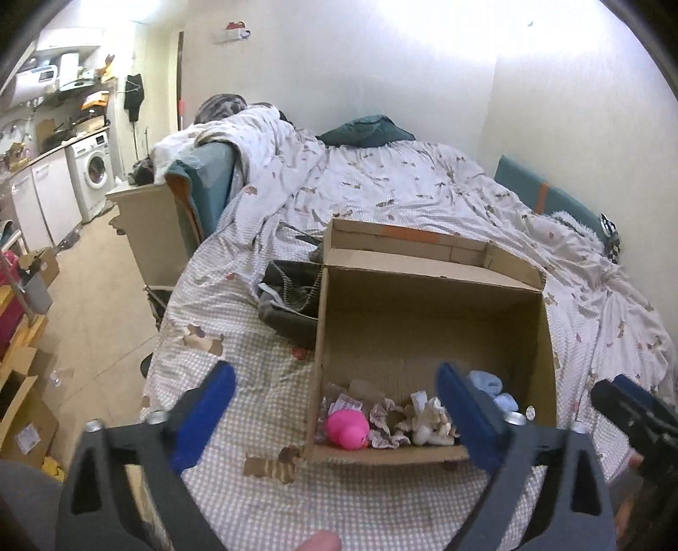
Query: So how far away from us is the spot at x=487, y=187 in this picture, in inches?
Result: 42.2 inches
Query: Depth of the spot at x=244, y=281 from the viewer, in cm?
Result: 41.1 centimeters
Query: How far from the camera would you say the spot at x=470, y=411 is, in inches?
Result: 3.0 inches
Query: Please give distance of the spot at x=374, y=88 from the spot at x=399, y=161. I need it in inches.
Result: 25.0 inches
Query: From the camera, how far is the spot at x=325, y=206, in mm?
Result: 761 millimeters
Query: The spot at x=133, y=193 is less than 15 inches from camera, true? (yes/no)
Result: no
